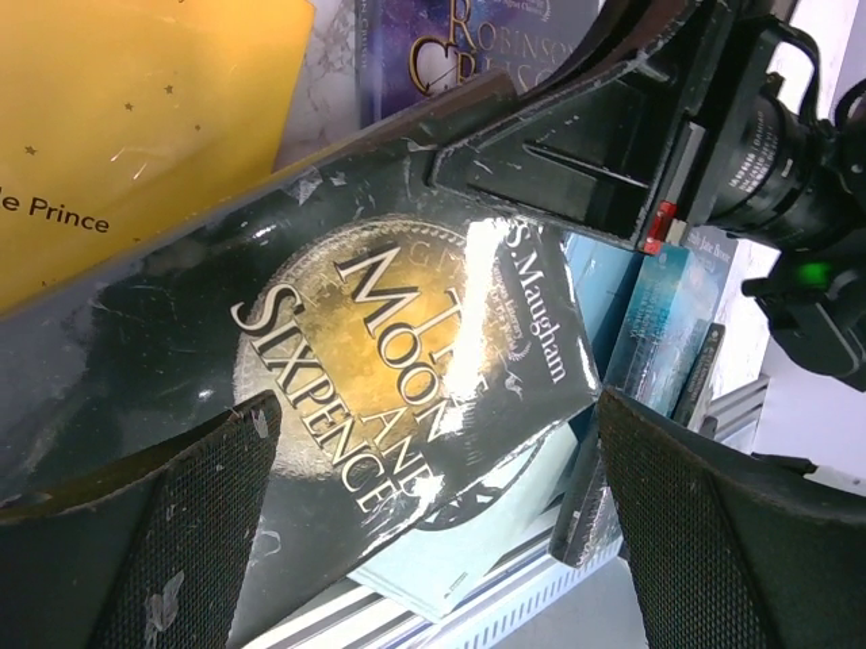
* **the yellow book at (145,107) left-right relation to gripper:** Left.
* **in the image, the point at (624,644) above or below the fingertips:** Below.
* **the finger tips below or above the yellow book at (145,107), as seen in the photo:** Below.
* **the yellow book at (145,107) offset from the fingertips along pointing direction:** 8.1cm.
